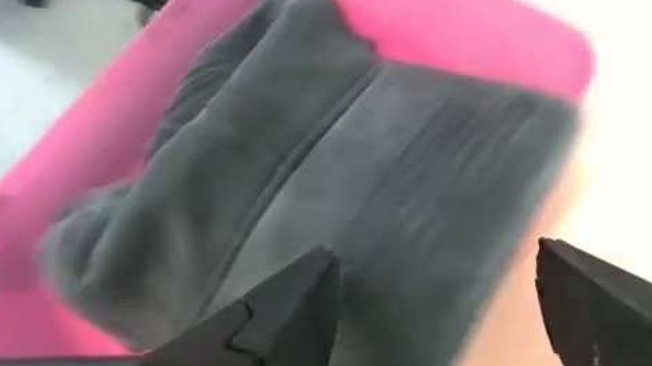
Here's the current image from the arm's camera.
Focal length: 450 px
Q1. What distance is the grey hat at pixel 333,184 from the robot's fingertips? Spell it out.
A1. six centimetres

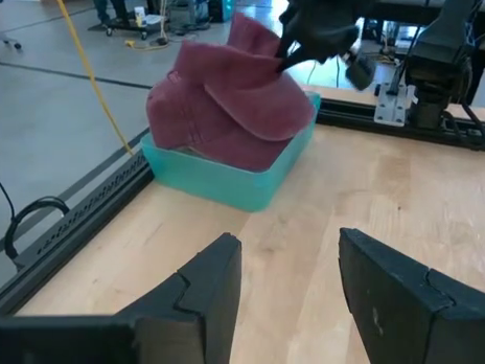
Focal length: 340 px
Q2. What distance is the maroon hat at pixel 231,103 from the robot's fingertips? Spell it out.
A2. thirty-three centimetres

